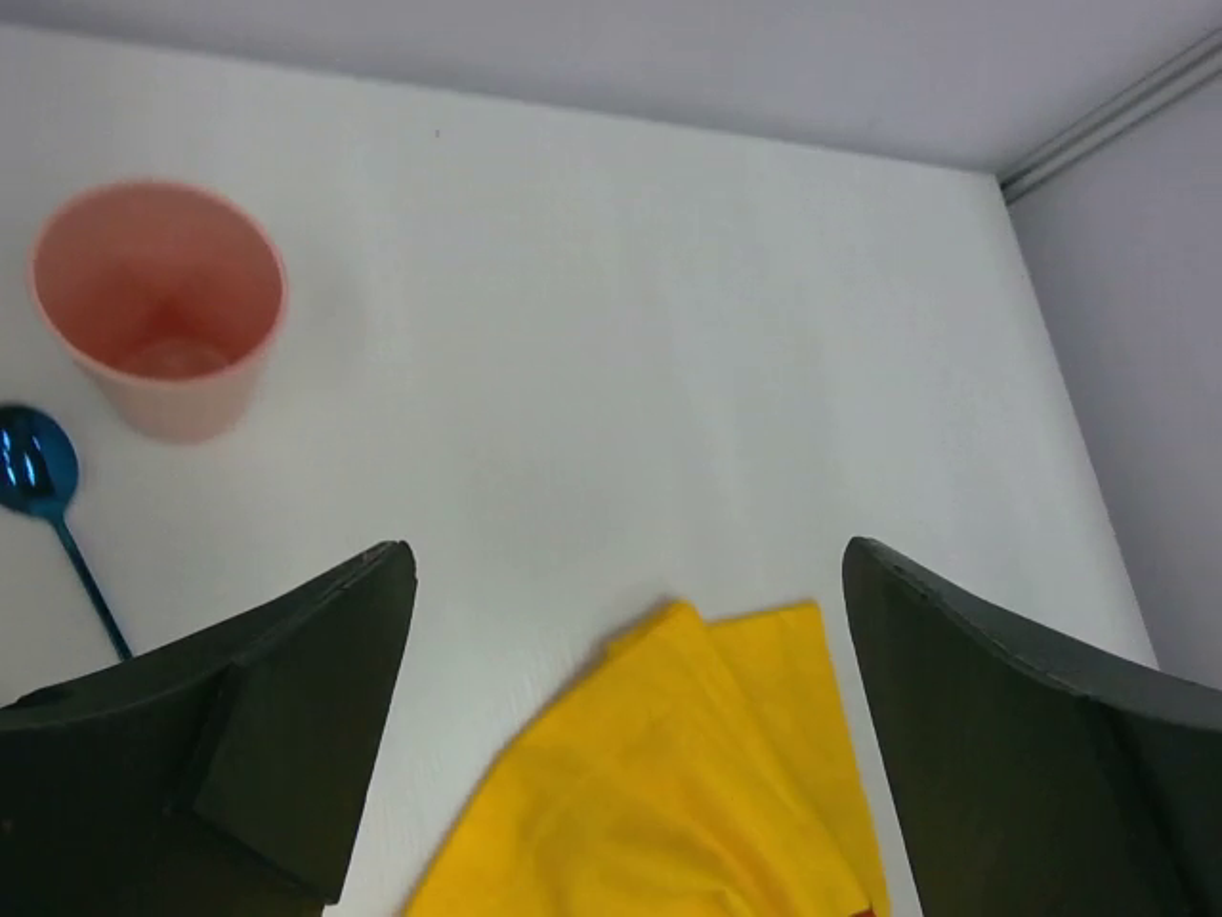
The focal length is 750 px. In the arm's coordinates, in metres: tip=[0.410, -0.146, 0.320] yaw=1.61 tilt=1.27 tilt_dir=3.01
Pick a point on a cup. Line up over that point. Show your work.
Cup: at (176, 316)
Spot straight below the gripper: (375, 668)
Offset right in the picture ≈ -0.120 m
Offset up in the picture ≈ 0.158 m
Picture right, in the arm's axes = (cos(yaw), sin(yaw)) = (cos(1.61), sin(1.61)) = (-0.039, 0.999)
Picture up, in the arm's axes = (-sin(yaw), cos(yaw)) = (-0.999, -0.039)
Move = offset right × picture right + offset up × picture up = -0.120 × (-0.039, 0.999) + 0.158 × (-0.999, -0.039) = (-0.153, -0.126) m
New position = tip + move = (0.410, -0.146) + (-0.153, -0.126) = (0.257, -0.272) m
Distance to move = √((-0.153)² + (-0.126)²) = 0.198 m
Lined up to begin with (within 0.02 m)? 0.198 ≥ 0.02, so no
